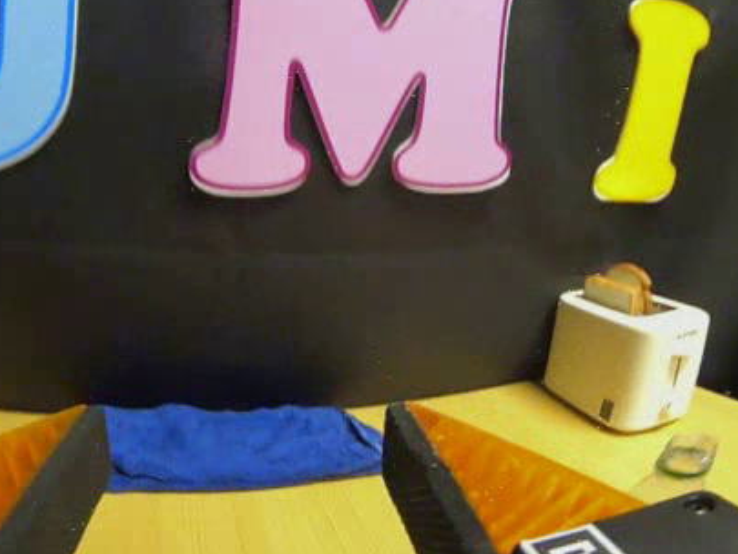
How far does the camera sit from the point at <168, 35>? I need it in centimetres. Roughly 46 centimetres.
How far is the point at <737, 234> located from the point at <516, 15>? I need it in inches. Somewhere around 24 inches.
